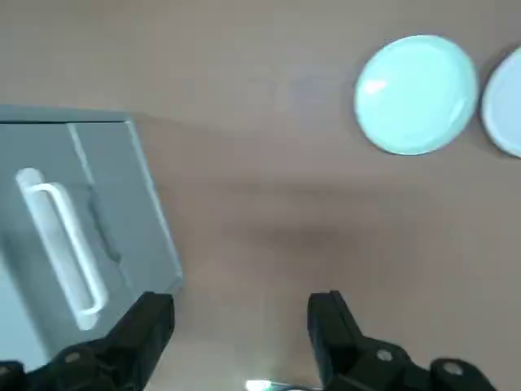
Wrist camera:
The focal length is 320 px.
> If a spotlight crossed the photo starting at the left edge, would it light the white bar handle before or after lighting the centre?
A: before
B: after
A
> If the white bar handle were pushed sideways toward the image's nearest edge, would it go right or left?
A: right
B: left
B
